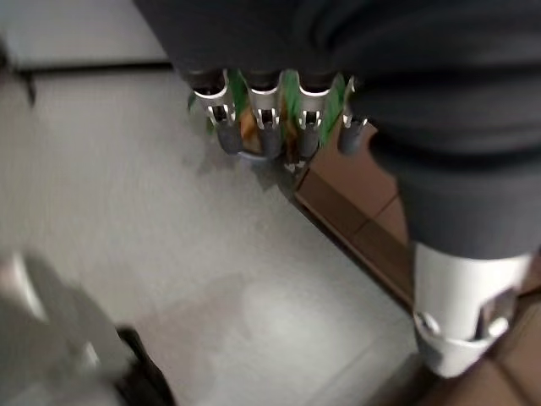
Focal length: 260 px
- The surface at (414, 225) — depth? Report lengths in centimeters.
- 7.7 centimetres
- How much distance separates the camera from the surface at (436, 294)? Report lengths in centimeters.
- 8.7 centimetres
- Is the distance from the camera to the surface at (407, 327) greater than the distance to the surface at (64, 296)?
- Yes
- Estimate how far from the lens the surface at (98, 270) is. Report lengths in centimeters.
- 65.4 centimetres
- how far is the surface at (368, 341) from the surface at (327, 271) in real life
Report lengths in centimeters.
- 20.9 centimetres
